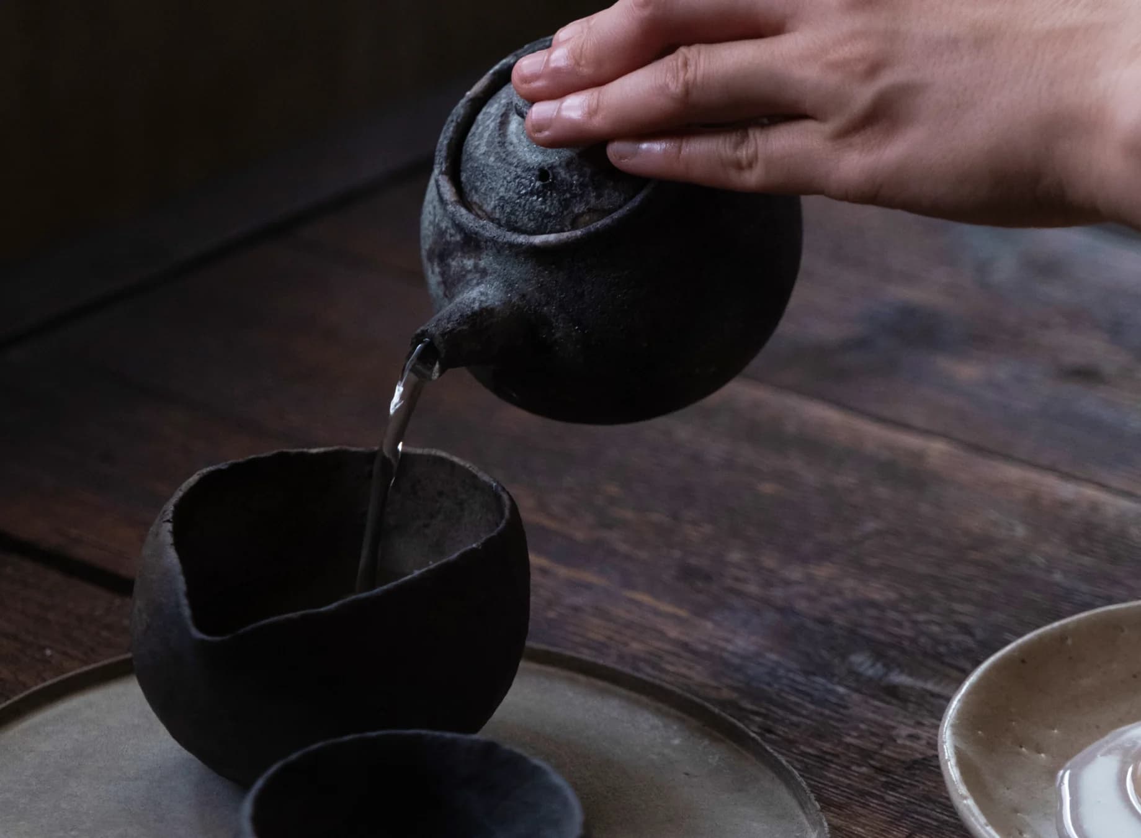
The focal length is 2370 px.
The teapot lid — depth? In mm, please.
=> 613
Tell me how far into the scene the small dark bowl @ column 303, row 617 sits, measured from the camera. In mm, please.
=> 552
How far does the small dark bowl @ column 303, row 617 sit from the teapot lid @ column 536, row 174? In mm, please.
=> 136
What depth would a depth sensor at the camera report for the dark clay teapot @ column 594, row 269? In mm, please.
=> 606
At what distance from the camera does the spot at pixel column 408, row 640 appear? In mm, please.
=> 565
What's the depth to the spot at pixel column 574, row 318? In mm, please.
=> 611
Along the viewing direction, how far away is the spot at pixel column 22, row 449? In mm, please.
=> 808
